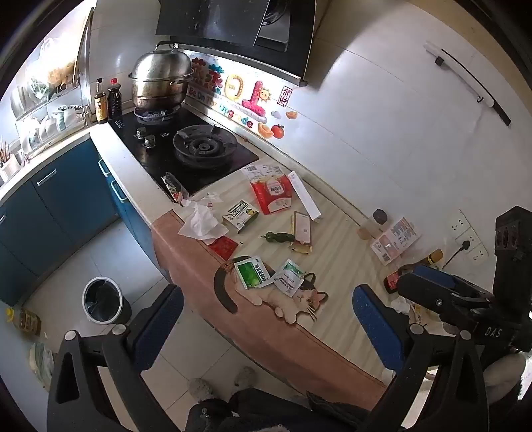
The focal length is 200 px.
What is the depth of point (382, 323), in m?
0.07
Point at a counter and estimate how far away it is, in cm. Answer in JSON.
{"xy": [336, 266], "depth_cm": 57.4}
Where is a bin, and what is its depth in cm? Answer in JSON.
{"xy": [103, 300], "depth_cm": 79.3}
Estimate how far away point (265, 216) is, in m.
0.59
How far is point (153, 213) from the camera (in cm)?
48.8
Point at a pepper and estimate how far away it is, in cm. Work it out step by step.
Position in the image: (278, 237)
Opposite edges: (260, 236), (295, 238)
Span in pixels = √((295 - 260)² + (238 - 236)²) = 35 px
Physical span ≈ 10.1 cm
Depth = focal length × physical span / span in pixels = 200 × 10.1 / 35 = 57.7 cm
